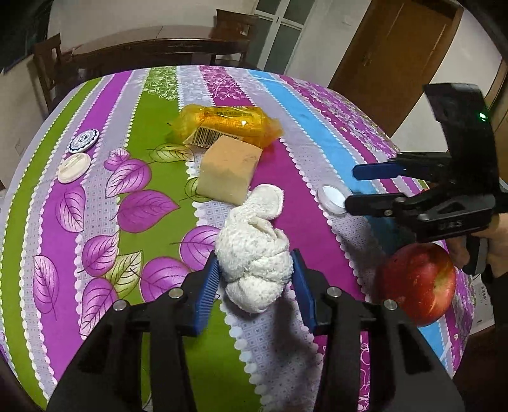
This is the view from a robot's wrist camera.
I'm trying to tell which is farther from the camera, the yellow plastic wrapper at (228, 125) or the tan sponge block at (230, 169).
The yellow plastic wrapper lies farther out.
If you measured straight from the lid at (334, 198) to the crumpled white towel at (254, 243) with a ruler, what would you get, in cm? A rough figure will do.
They're about 13 cm apart.
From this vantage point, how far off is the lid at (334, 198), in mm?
190 mm, roughly.
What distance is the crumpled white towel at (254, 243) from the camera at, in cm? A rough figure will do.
10 cm or so.
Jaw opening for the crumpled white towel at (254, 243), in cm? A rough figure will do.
Around 4 cm across.
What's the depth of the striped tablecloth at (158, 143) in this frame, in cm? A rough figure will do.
That's 17 cm.
